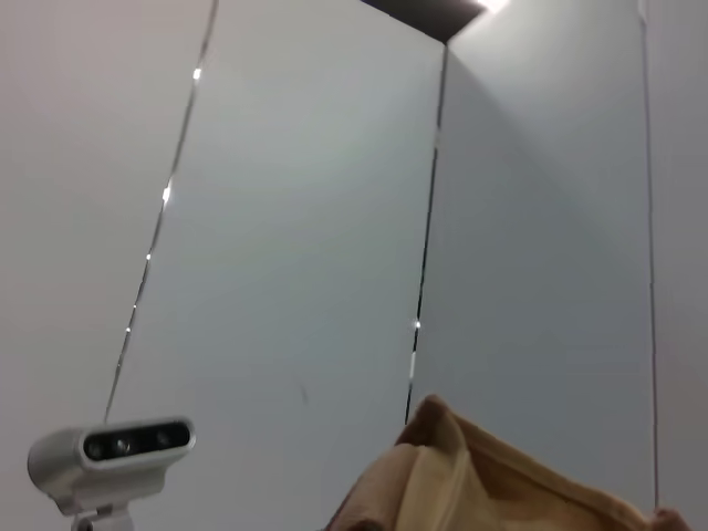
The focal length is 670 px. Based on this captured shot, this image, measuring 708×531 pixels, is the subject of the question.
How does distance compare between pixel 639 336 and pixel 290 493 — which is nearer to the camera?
pixel 639 336

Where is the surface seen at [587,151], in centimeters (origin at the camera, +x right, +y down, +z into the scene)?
(27.0, -13.9, 80.3)

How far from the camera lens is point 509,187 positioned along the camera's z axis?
36.12 inches

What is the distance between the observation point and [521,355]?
807 mm

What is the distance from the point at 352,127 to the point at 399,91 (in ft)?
0.38

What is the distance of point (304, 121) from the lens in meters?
1.01

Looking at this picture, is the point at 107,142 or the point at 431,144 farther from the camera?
the point at 431,144

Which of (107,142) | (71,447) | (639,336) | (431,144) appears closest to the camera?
(71,447)

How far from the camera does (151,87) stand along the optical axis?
907mm

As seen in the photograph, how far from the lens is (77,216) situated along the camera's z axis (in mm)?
834

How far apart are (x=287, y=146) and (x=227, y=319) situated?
27.2cm

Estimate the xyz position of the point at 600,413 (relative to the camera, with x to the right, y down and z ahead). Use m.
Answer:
(0.242, 0.148, 0.685)

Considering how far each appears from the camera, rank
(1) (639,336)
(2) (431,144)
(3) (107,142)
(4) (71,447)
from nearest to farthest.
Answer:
(4) (71,447), (1) (639,336), (3) (107,142), (2) (431,144)

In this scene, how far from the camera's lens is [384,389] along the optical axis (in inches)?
38.17

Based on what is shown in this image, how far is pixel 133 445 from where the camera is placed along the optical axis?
0.31 meters

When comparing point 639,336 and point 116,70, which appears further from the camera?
point 116,70

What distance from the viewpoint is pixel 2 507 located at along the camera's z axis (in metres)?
0.73

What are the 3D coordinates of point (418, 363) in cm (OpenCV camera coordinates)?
(8.5, 14.3, 99.4)

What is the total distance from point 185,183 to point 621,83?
560mm

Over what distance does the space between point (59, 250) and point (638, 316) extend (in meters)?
0.66

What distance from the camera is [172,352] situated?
85.0 cm

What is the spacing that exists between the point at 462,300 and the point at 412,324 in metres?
0.11

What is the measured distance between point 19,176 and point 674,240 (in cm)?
73.9
